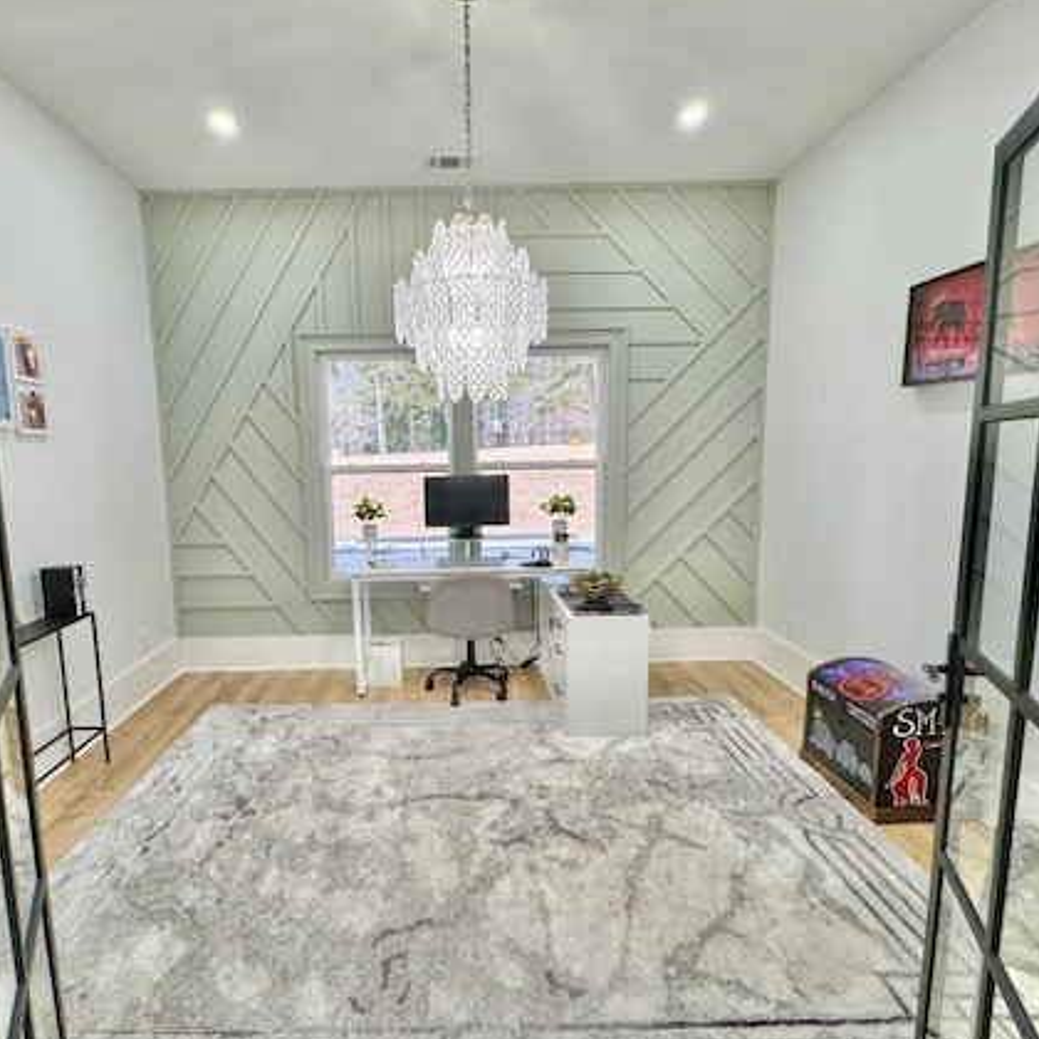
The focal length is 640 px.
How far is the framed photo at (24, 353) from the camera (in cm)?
282.8
